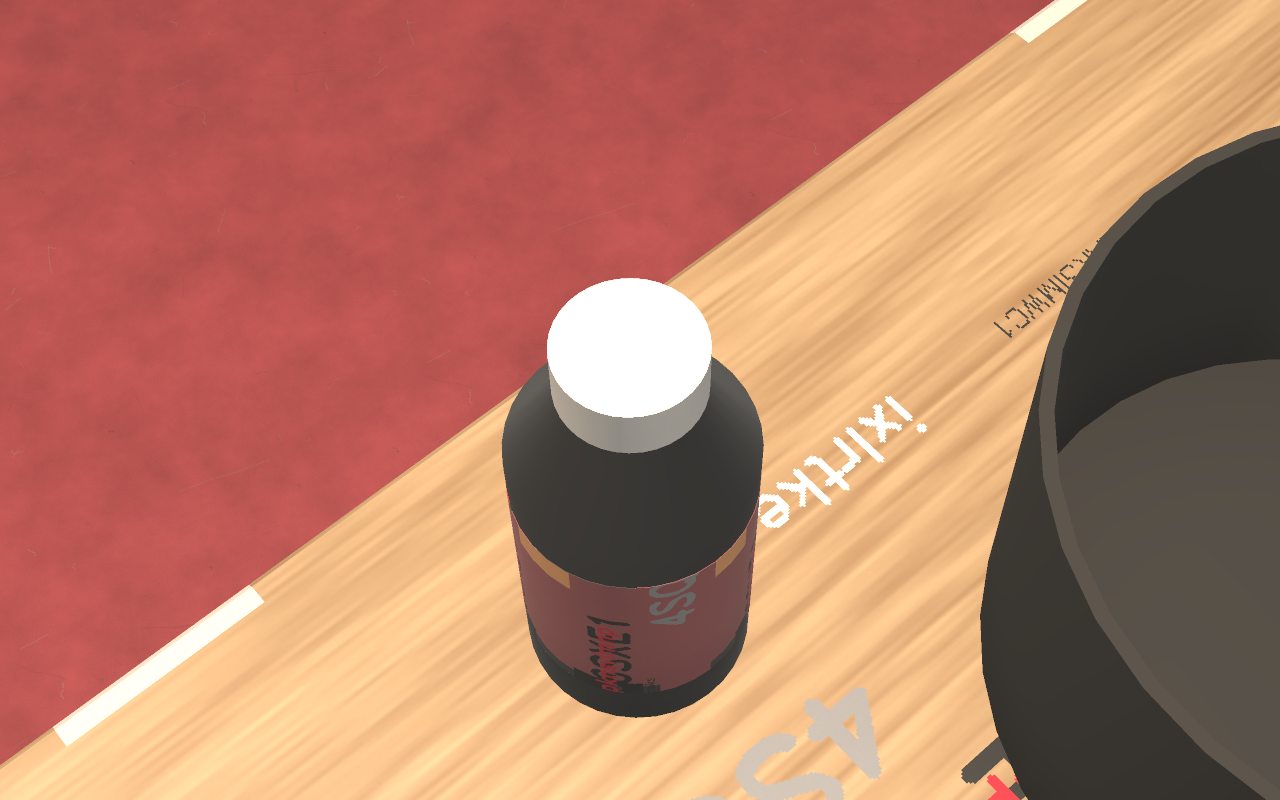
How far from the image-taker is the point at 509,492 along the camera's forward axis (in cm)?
36.5

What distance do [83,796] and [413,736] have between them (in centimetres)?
7.5

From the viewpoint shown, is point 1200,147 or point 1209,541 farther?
point 1200,147

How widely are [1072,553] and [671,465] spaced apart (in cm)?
7.5

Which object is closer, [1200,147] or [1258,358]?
[1258,358]

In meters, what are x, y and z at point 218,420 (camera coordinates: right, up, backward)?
(-0.305, -0.015, -1.340)

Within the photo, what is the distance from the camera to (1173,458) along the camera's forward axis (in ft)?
1.482

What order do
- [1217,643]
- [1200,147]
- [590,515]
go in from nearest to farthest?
[590,515], [1217,643], [1200,147]

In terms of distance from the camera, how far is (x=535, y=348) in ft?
4.487

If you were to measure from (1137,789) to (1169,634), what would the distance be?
0.083 metres

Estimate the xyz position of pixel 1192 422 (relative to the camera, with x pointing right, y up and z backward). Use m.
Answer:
(0.136, -0.006, -0.457)

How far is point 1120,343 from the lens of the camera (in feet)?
1.406

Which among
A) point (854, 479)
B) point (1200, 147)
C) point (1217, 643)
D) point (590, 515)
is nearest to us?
point (590, 515)

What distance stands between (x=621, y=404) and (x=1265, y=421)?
20.3cm

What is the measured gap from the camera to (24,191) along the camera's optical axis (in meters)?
1.448

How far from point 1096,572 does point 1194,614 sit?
0.079 ft

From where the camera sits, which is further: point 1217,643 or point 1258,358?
point 1258,358

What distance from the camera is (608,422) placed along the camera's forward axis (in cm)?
33.1

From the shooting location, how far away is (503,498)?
0.453m

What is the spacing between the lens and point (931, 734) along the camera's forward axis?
1.380ft

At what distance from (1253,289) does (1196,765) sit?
0.500 ft

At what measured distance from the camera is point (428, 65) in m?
1.509

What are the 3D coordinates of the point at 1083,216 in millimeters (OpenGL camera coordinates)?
(119, 49, -495)
